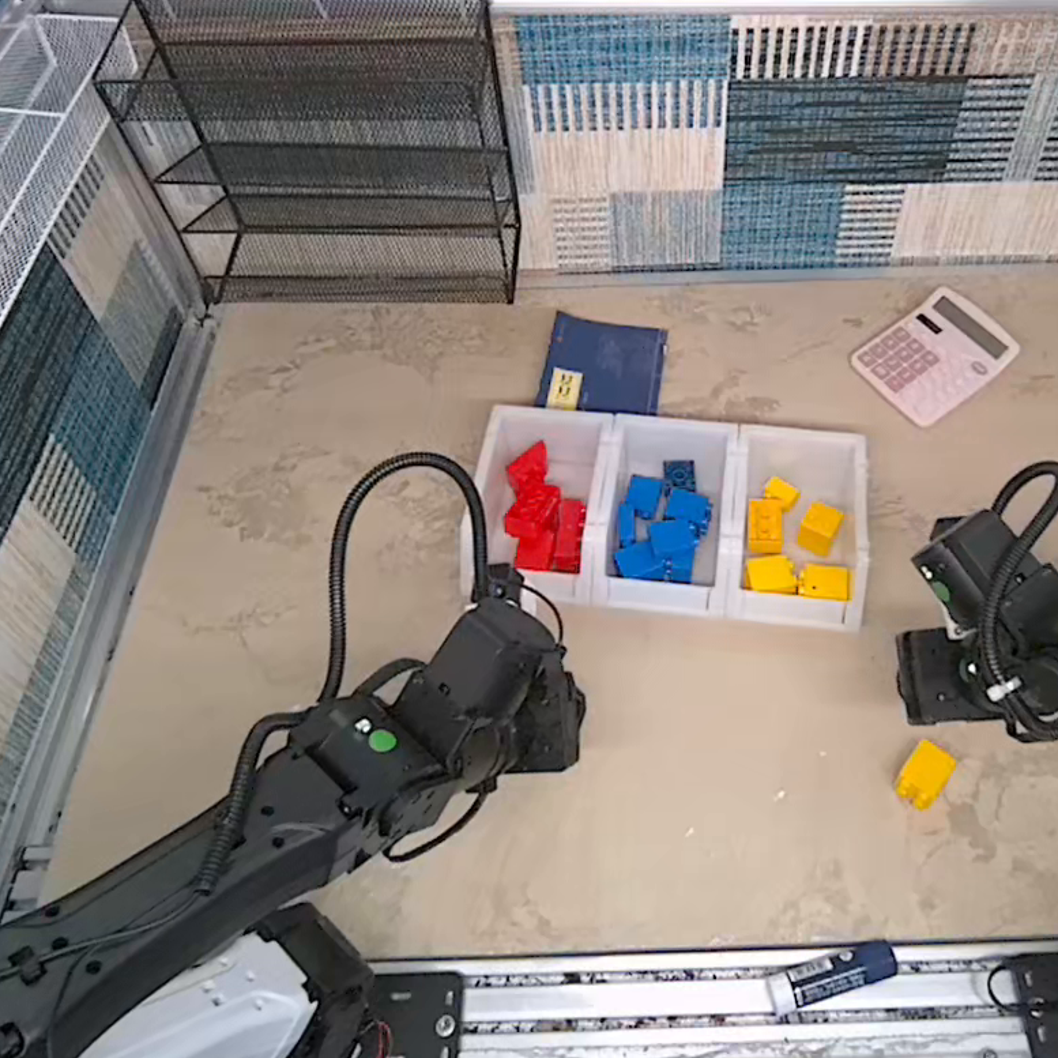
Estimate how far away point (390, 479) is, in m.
0.682
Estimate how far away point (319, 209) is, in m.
1.183
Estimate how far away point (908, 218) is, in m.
1.214
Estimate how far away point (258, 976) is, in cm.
61.7
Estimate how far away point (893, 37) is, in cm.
103.7
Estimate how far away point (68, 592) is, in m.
1.002
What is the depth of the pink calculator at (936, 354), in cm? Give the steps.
Opposite edges: (901, 312), (971, 396)
Actual size ≈ 12.5 cm
Size in the image = √((971 − 901)² + (396 − 312)²) = 109 px
Focal length ≈ 1030 px
Depth = focal length × actual size / size in the image = 1030 × 12.5 / 109 = 118.1 cm
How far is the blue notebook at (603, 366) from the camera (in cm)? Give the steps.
Opposite edges: (544, 355), (662, 377)
Actual size ≈ 13.0 cm
Size in the image = √((662 − 544)² + (377 − 355)²) = 120 px
Depth = focal length × actual size / size in the image = 1030 × 13.0 / 120 = 111.6 cm
